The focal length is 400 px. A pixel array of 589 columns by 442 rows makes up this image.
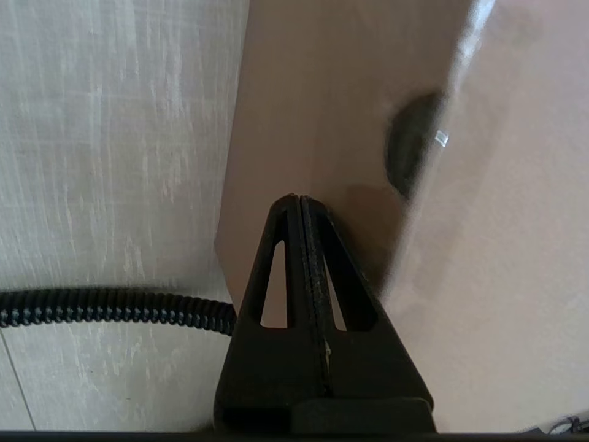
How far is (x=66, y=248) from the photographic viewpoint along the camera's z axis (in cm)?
22.8

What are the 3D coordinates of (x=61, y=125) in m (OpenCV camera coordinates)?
(-0.116, -0.048, 0.190)

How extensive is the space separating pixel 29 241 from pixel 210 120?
4.92 inches

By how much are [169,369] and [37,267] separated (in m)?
0.151

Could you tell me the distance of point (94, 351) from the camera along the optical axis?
292mm

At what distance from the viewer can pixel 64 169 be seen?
20.3 cm

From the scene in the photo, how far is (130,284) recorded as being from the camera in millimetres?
257

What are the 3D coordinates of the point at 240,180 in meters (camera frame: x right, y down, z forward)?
(-0.030, -0.022, 0.215)

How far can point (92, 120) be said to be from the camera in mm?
194

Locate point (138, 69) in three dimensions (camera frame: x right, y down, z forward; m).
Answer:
(-0.076, -0.074, 0.189)

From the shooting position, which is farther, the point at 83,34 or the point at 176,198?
the point at 176,198

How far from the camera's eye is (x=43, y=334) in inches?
10.43

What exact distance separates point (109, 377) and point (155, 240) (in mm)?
150

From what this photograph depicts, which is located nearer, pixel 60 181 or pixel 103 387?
pixel 60 181

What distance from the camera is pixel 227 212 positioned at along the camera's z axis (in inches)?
9.38

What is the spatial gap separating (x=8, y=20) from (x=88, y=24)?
3.1 cm

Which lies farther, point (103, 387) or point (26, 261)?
point (103, 387)

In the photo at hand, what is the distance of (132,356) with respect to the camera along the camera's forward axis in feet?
1.011

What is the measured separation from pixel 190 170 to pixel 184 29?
7.6 cm

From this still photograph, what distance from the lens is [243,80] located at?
0.663ft

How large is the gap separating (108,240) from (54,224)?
0.102 ft
